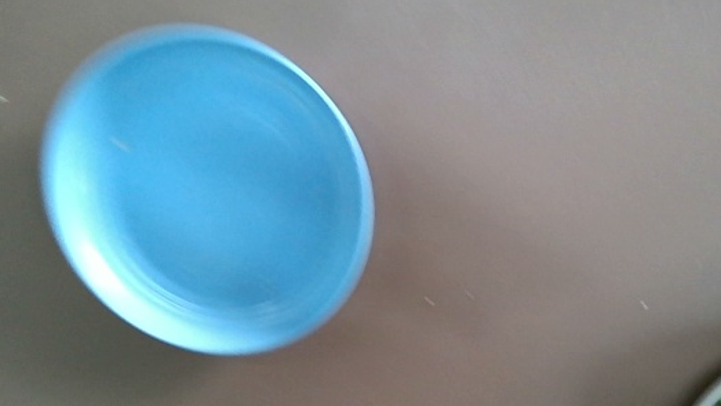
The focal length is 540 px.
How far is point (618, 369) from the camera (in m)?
0.385
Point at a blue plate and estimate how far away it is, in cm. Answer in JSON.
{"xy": [208, 188], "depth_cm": 34.3}
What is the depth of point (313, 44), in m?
0.319
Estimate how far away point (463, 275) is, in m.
0.364
